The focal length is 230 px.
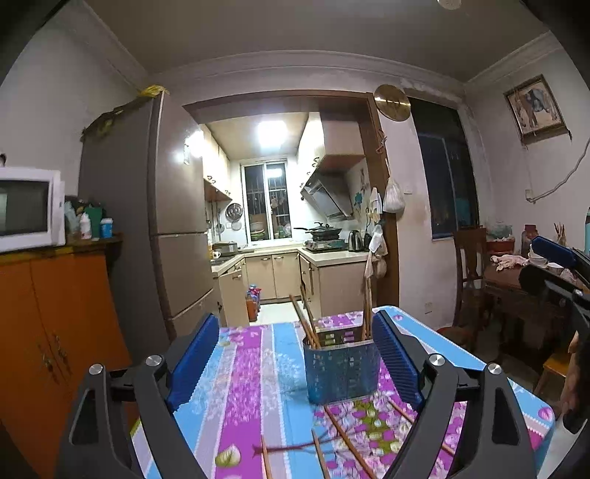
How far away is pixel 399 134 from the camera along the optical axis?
1.508 metres

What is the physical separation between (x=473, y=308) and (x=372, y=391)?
1.753 meters

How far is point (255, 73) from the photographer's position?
1.387m

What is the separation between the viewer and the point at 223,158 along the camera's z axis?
2951 millimetres

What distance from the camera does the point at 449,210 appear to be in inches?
66.47

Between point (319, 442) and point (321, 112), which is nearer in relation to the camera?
point (319, 442)

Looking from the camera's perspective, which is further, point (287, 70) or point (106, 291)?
point (287, 70)

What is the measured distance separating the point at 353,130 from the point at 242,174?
234.0 cm

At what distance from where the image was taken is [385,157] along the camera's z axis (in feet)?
4.946

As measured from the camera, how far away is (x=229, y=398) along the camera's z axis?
0.397 metres

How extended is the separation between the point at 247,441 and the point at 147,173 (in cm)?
97.9

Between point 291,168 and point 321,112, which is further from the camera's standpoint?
point 291,168

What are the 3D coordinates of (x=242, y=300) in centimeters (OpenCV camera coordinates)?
(-49.7, 47.6, 211.7)

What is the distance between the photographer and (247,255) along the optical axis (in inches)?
127.08

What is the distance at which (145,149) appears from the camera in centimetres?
76.3

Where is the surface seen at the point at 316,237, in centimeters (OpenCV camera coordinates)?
(25.9, -14.5, 256.2)

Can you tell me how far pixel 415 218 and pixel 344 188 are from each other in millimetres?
1030

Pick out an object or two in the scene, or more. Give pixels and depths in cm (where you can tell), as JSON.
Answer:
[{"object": "cluttered side table", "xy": [513, 280]}, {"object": "utensil holder", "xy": [340, 368], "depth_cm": 35.4}, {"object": "dark wooden chair", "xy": [471, 265], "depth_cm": 158.4}]
